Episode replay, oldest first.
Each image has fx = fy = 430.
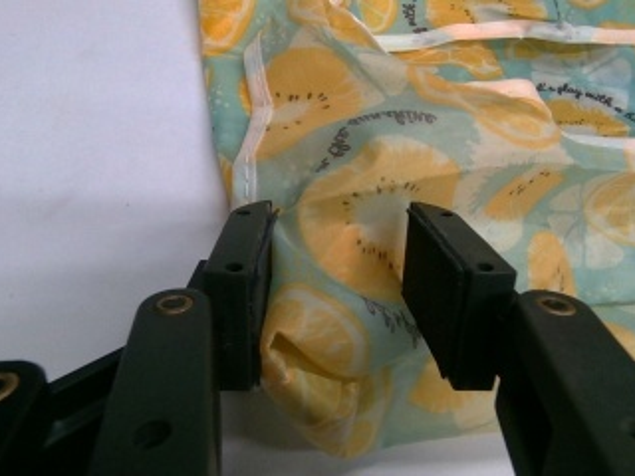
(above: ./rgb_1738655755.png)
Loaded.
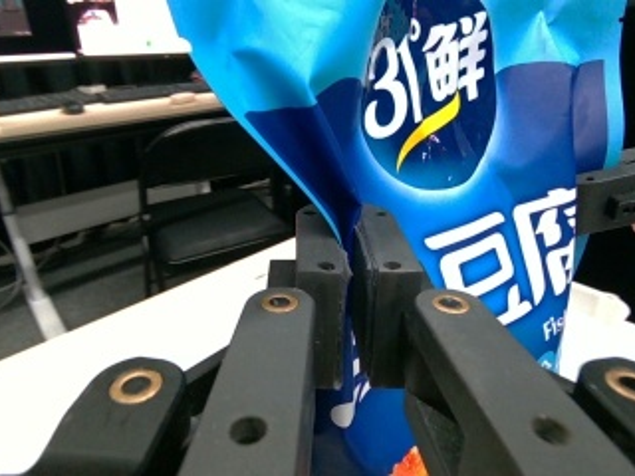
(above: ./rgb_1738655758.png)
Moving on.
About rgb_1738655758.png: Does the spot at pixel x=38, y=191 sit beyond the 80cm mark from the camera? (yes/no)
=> yes
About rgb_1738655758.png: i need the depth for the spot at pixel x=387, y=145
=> 11.0cm
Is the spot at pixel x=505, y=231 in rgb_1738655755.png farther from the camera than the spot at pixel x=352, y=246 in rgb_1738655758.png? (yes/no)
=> yes
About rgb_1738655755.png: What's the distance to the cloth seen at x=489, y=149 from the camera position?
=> 11.5cm
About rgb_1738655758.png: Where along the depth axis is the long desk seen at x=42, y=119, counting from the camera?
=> 120.1cm
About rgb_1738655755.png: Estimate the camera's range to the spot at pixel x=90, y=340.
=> 10.3cm
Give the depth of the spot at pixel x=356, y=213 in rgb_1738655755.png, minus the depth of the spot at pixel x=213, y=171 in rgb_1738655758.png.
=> -102.6cm
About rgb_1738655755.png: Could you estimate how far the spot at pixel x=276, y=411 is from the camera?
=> 11.3cm
